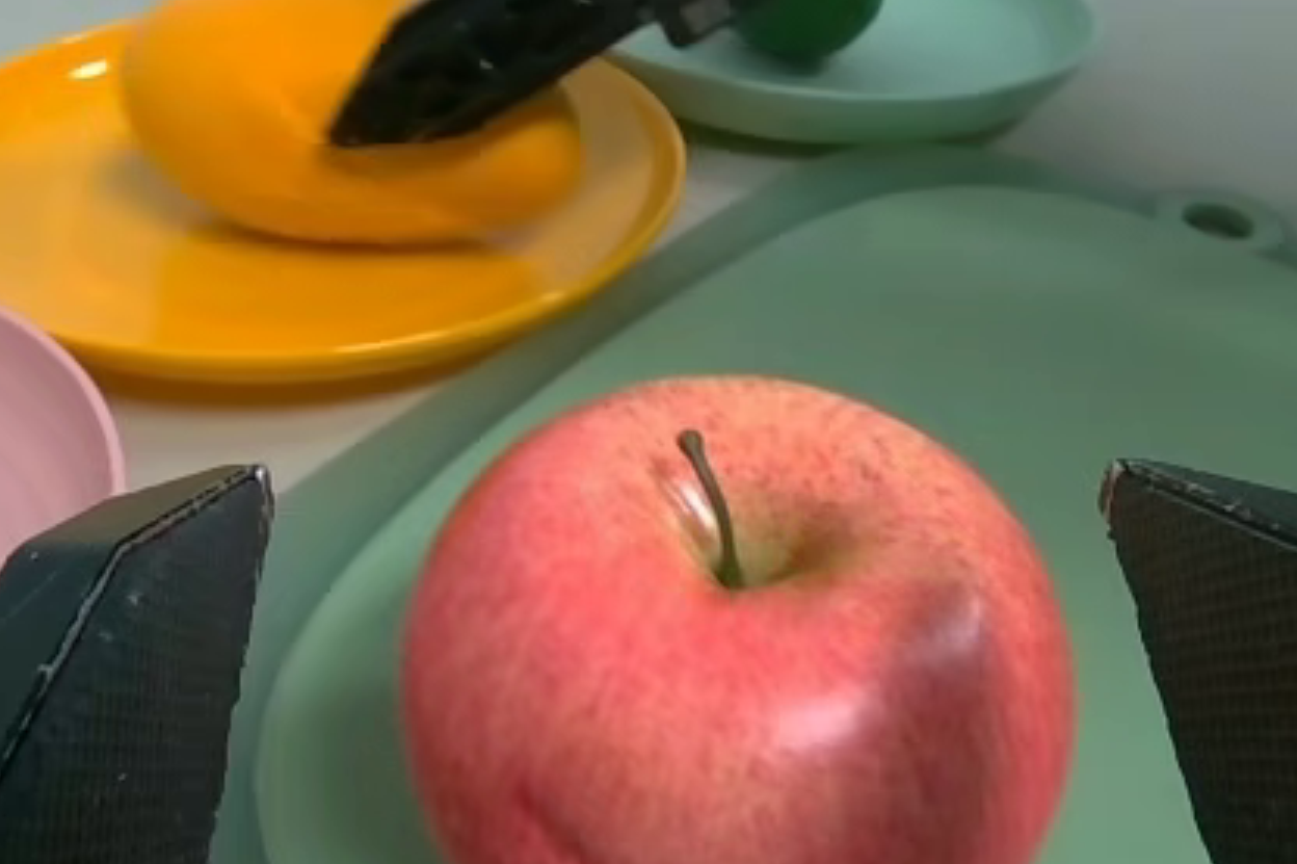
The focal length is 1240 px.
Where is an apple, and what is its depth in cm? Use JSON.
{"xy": [737, 665], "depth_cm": 11.4}
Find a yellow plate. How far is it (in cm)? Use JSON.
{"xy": [23, 198], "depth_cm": 30.0}
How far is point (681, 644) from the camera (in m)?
0.12
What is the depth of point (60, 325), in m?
0.25
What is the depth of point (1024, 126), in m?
0.38
